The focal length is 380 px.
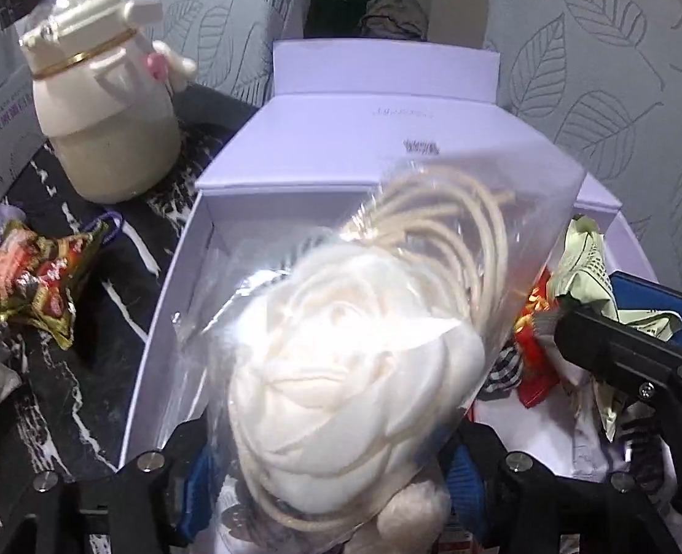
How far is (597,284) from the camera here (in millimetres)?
99

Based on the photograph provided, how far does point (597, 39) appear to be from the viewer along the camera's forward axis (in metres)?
0.276

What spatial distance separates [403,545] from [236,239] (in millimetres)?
158

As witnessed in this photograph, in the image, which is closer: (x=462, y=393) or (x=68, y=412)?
(x=462, y=393)

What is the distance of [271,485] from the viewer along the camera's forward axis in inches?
2.64

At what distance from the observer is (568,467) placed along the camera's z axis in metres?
0.139

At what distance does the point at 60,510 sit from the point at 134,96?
0.743 feet

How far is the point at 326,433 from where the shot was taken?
0.064 meters

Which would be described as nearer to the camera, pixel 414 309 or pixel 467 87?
pixel 414 309

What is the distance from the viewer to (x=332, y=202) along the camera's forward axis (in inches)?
6.81

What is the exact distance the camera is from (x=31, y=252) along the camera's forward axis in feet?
0.572

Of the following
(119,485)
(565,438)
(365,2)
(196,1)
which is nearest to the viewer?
(119,485)

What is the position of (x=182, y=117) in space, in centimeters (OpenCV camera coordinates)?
(-15.5, -16.0, 32.6)

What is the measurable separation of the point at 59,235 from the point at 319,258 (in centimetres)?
26.3

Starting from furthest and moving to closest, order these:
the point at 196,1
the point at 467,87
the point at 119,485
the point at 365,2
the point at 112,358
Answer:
the point at 365,2, the point at 196,1, the point at 467,87, the point at 112,358, the point at 119,485

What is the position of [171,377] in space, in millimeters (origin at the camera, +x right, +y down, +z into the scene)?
(-63, 37, 126)

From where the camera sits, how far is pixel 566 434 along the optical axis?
0.148 meters

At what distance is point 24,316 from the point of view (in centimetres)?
17.2

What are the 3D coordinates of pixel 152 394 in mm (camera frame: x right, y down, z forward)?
(-65, 40, 114)

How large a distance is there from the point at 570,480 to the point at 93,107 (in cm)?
27.5

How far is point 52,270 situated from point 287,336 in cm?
18.6

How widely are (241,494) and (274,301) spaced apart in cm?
4.8
